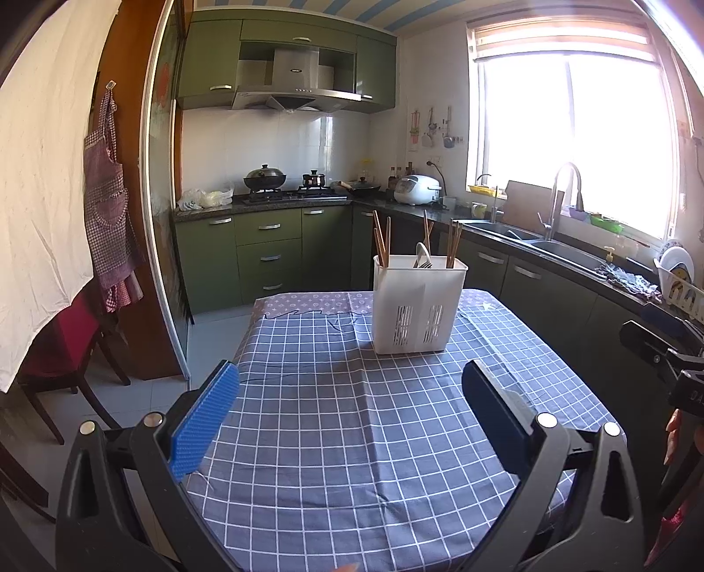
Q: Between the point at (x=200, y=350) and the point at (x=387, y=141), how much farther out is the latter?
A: ~67 cm
